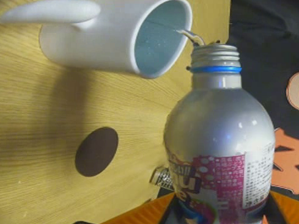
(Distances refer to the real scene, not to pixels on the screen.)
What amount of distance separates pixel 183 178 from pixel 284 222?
0.214 feet

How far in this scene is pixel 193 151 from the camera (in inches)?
3.70

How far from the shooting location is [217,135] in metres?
0.088

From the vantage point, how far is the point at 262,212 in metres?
0.103

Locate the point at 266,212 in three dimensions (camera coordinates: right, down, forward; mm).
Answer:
(75, 83, 103)

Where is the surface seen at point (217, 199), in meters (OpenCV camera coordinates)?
(0.034, 0.057, 0.095)

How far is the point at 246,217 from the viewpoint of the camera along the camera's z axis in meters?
0.096

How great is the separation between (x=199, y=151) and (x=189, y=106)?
2.7cm

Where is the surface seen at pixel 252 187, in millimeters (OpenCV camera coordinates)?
(54, 49, 91)

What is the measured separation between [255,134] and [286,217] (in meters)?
0.061

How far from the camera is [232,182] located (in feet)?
0.293

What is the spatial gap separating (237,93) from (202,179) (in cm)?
5.6

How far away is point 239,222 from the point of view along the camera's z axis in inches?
3.81

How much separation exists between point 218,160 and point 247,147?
0.054 ft

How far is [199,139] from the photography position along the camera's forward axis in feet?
0.302

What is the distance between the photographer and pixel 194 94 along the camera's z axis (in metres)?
0.106

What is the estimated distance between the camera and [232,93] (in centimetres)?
9.7
